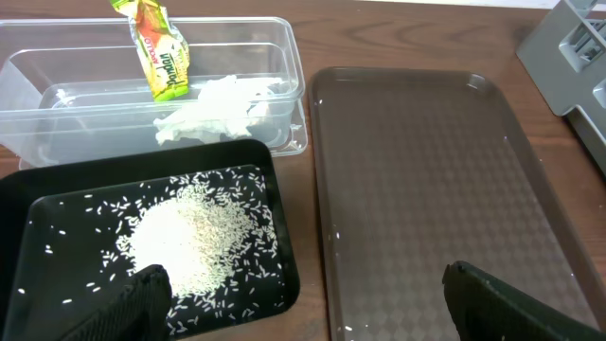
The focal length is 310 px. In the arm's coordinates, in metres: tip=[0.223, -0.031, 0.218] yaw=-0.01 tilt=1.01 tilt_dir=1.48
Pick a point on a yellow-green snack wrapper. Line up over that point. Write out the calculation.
Yellow-green snack wrapper: pixel (163, 48)
Going straight down, the gripper lands at: (275, 331)
Gap right in the picture ~ -0.152 m
Gap up in the picture ~ 0.290 m
Picture right, in the arm's axes = (cos(yaw), sin(yaw)) = (cos(-0.01), sin(-0.01)) = (1.000, -0.010)
Picture up, in the arm's axes = (-sin(yaw), cos(yaw)) = (0.010, 1.000)
Move = gap right * picture right + gap up * picture up = -0.152 * (1.000, -0.010) + 0.290 * (0.010, 1.000) = (-0.149, 0.292) m
Goal = tip + move = (0.223, -0.031) + (-0.149, 0.292) = (0.074, 0.261) m
Length of the move = sqrt((-0.149)**2 + 0.292**2) = 0.328 m
Already lined up (within 0.02 m)? 0.328 >= 0.02, so no
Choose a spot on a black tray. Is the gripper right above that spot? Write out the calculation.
Black tray: pixel (43, 200)
Going straight down, the gripper lands at: (275, 331)
Gap right in the picture ~ -0.257 m
Gap up in the picture ~ 0.122 m
Picture right, in the arm's axes = (cos(yaw), sin(yaw)) = (cos(-0.01), sin(-0.01)) = (1.000, -0.010)
Picture up, in the arm's axes = (-sin(yaw), cos(yaw)) = (0.010, 1.000)
Move = gap right * picture right + gap up * picture up = -0.257 * (1.000, -0.010) + 0.122 * (0.010, 1.000) = (-0.256, 0.125) m
Goal = tip + move = (0.223, -0.031) + (-0.256, 0.125) = (-0.033, 0.094) m
Length of the move = sqrt((-0.256)**2 + 0.125**2) = 0.285 m
Lined up (within 0.02 m)? 0.285 >= 0.02, so no
